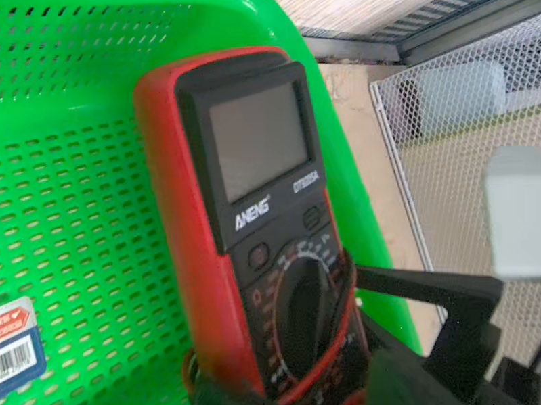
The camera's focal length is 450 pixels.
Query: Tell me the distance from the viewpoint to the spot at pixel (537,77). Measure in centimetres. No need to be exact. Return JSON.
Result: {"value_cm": 42}
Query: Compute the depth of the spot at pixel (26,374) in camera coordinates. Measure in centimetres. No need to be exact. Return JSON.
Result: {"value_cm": 20}
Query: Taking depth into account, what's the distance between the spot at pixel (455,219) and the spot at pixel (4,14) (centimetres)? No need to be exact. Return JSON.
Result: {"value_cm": 43}
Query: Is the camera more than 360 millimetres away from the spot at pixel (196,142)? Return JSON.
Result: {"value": false}
